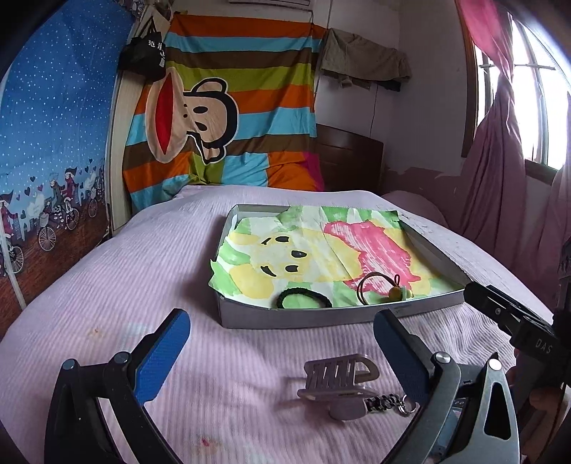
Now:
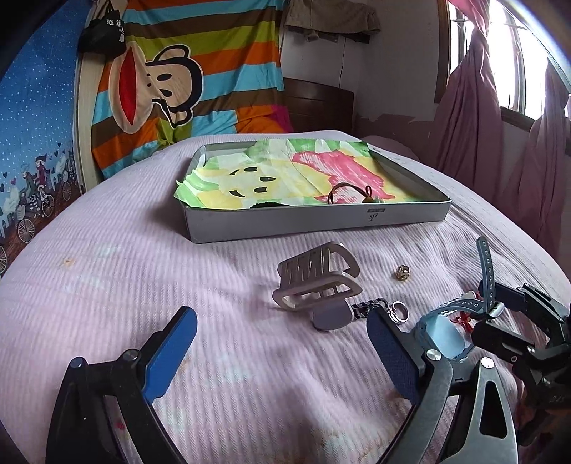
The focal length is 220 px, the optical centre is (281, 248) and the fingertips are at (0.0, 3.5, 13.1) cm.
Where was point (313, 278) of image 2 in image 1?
[337, 388]
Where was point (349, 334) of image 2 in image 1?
[360, 425]
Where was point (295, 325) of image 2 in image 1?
[313, 415]
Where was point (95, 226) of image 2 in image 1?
[124, 294]
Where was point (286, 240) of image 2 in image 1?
[313, 333]
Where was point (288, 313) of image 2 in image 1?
[308, 404]
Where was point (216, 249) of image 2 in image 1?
[247, 338]
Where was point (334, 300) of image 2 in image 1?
[352, 397]
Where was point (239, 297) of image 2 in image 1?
[266, 391]
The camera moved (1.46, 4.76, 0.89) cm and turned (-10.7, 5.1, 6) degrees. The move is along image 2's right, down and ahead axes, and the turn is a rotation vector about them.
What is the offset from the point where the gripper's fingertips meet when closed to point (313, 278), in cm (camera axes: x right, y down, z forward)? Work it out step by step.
Match in image 1: (337, 388)
Lens distortion: too large to triangulate
Depth by eye ≈ 13.5 cm
Right of the camera = (x − centre x) × depth ÷ focal length = (313 − 281) × 13.5 ÷ 220 = 2.0 cm
Down from the camera = (y − centre y) × depth ÷ focal length = (278 − 248) × 13.5 ÷ 220 = 1.8 cm
From the fingertips = (right, down, depth) − fingertips = (2.0, 1.8, 13.5) − (0.0, 3.5, 13.1) = (2.0, -1.7, 0.4) cm
Is that point where the fingertips would close? maybe
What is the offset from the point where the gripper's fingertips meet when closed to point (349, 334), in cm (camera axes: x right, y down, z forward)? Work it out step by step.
Match in image 1: (360, 425)
Lens distortion: too large to triangulate
Depth by eye ≈ 14.5 cm
Right of the camera ≈ 4.9 cm
Down from the camera ≈ 6.2 cm
From the fingertips = (right, down, depth) − fingertips = (4.9, 6.2, 14.5) − (0.0, 3.5, 13.1) = (4.9, 2.7, 1.4) cm
Is that point where the fingertips would close? no
